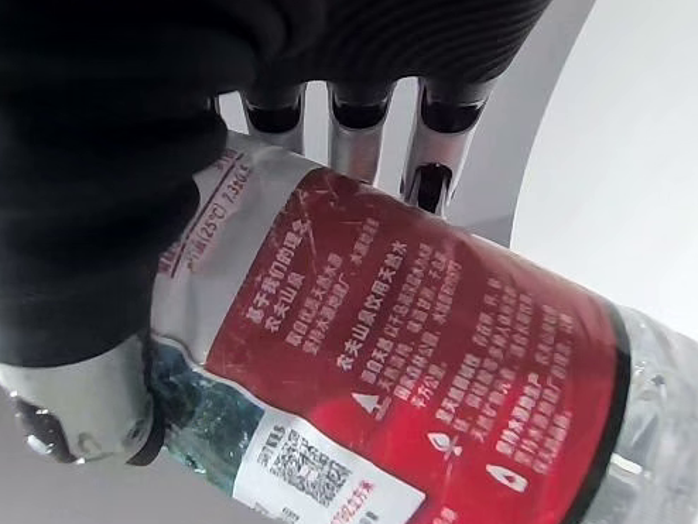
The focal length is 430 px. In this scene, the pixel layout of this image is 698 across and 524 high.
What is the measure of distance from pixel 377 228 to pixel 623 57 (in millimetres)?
418

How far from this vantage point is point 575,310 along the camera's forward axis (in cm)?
9.2

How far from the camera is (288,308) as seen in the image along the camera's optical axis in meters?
0.079

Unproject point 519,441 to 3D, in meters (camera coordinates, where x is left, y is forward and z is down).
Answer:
(-0.029, 0.077, 0.031)

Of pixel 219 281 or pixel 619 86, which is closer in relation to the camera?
pixel 219 281

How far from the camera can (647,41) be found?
367 mm

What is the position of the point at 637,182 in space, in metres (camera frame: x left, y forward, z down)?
(-0.223, 0.361, -0.061)

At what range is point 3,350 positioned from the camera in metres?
0.056

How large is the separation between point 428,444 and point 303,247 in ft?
0.137

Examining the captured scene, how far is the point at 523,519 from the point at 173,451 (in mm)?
69

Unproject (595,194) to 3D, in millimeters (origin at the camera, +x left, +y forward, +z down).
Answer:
(-217, 409, -60)

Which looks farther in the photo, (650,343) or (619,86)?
(619,86)

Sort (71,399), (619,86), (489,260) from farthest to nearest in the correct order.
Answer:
(619,86), (489,260), (71,399)

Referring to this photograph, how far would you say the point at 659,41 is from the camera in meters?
0.354

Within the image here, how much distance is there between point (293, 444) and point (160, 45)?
6.5 cm

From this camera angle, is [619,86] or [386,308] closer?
[386,308]

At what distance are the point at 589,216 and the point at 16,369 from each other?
1.447ft

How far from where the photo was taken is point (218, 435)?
0.262 feet

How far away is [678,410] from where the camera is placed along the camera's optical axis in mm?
82

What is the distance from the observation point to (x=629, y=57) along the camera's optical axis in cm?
39.0

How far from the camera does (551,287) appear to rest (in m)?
0.097

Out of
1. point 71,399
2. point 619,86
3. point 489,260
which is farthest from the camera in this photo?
point 619,86
